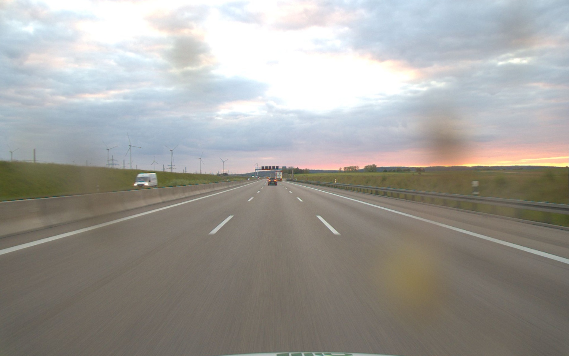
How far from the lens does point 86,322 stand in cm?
497

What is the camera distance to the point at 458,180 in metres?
32.2

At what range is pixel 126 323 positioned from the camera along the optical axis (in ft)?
16.2

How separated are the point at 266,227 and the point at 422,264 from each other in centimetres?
672

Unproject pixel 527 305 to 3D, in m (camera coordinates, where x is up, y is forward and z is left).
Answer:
(-1.52, 5.86, -2.92)

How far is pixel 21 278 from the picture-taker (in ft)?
23.0

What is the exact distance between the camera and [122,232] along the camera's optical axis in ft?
42.7

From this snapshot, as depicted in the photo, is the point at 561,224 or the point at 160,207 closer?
the point at 561,224

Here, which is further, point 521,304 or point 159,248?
point 159,248

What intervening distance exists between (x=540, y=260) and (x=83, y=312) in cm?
800

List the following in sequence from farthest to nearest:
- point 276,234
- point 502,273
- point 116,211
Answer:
1. point 116,211
2. point 276,234
3. point 502,273

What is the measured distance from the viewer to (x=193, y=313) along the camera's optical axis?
543 cm

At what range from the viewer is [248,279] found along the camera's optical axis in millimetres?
7232

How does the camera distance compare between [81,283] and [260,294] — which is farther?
[81,283]

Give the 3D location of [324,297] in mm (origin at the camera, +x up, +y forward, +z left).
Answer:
(-1514, 6239, -454)

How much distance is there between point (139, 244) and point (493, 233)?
951 cm

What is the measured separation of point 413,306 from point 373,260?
327 centimetres

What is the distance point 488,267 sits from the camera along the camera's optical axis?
8.41 meters

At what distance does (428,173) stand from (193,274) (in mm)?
35707

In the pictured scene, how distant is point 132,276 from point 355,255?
435 cm

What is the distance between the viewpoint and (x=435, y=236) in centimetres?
1277

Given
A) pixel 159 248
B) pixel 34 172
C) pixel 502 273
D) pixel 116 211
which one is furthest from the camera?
pixel 34 172

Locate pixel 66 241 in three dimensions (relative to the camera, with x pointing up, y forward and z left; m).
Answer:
(-1.45, 10.95, 5.11)
